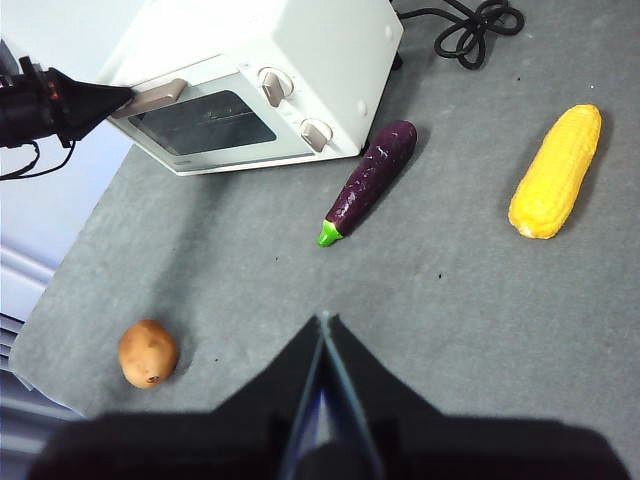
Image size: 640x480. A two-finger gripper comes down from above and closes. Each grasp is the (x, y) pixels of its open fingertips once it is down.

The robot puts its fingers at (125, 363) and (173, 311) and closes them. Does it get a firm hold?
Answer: Yes

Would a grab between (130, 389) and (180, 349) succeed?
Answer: Yes

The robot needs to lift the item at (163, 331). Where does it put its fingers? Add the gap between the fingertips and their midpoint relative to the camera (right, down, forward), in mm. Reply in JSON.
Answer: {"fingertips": [[136, 392], [168, 321]], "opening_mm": 87, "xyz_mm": [-210, 141, 543]}

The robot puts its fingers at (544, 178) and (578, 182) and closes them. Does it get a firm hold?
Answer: No

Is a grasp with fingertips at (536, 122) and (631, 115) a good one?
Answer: No

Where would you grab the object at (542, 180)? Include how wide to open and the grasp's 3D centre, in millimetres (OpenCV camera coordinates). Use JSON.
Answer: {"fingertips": [[515, 177], [612, 182]], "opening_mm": 77, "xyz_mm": [200, -50, 390]}

